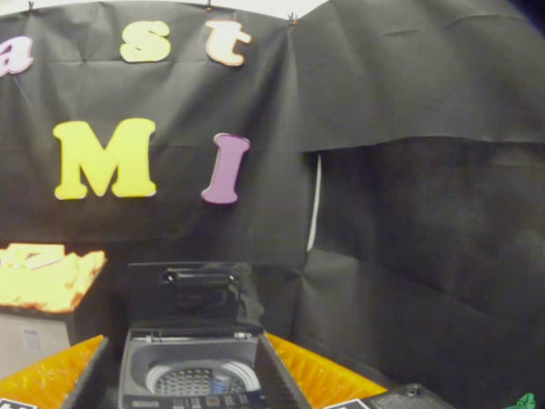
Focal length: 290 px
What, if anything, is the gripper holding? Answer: Nothing
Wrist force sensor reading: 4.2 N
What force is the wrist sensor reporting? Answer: The wrist sensor is reporting a force of 4.2 N.
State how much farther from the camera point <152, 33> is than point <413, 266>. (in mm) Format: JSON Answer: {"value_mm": 128}
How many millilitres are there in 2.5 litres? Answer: There are 2,500 millilitres in 2.5 litres.
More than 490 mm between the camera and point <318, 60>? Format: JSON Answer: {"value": true}
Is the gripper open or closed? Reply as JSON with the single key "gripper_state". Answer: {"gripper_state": "open"}
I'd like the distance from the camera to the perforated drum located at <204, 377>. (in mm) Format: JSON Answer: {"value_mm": 676}
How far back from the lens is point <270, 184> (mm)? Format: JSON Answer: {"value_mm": 1158}
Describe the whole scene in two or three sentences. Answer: A top-loading washing machine with its lid raised stands between two orange gripper fingers, in front of a wall covered with black sheeting. Colourful letters are fixed to the sheeting, including a yellow M and a purple I. On the left, a crumpled yellow and orange item rests on top of a grey box-like object.
